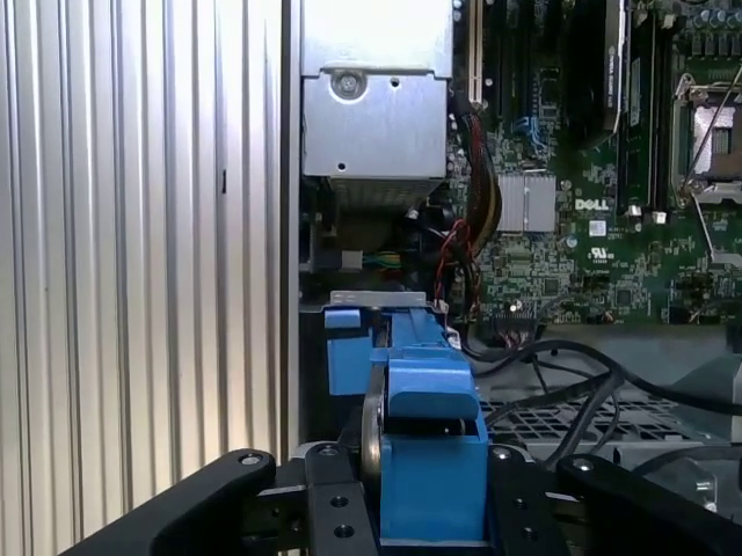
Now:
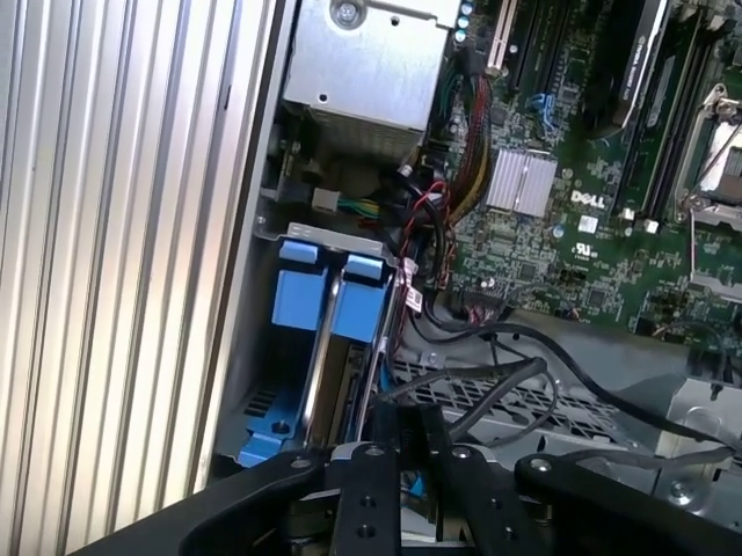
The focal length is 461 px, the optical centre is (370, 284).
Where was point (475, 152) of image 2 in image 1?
[482, 184]
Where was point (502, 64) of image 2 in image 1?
[482, 97]
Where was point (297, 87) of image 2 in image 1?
[315, 161]
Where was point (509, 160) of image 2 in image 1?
[509, 184]
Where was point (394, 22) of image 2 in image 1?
[394, 83]
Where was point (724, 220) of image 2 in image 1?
[725, 197]
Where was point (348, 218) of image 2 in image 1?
[369, 273]
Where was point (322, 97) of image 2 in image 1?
[341, 166]
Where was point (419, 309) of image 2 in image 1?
[458, 347]
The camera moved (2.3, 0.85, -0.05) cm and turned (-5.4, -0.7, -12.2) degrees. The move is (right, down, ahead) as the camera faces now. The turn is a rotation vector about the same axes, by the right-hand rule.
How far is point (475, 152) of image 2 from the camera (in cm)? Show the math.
In image 1: (482, 184)
Lens distortion: small
With the camera's turn undone = (482, 184) rotated by (5.4, 0.7, 12.2) degrees = (514, 165)
Shift in x = 514 - 475 = 39 px
Pixels from centre = 514 - 370 = 144 px
Depth = (focal length * move right - pixels from centre * move ahead) / shift = (461 * 2.3 - 144 * (-0.05)) / 39 = (1060.3 - (-7.2)) / 39 = 1067.5 / 39 = 27.4 cm
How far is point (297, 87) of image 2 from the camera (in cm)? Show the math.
In image 1: (315, 161)
Lens distortion: small
With the camera's turn undone = (315, 161) rotated by (5.4, 0.7, 12.2) degrees = (352, 105)
Shift in x = 352 - 297 = 55 px
Pixels from centre = 352 - 370 = -18 px
Depth = (focal length * move right - pixels from centre * move ahead) / shift = (461 * 2.3 - (-18) * (-0.05)) / 55 = (1060.3 - 0.9) / 55 = 1059.4 / 55 = 19.3 cm
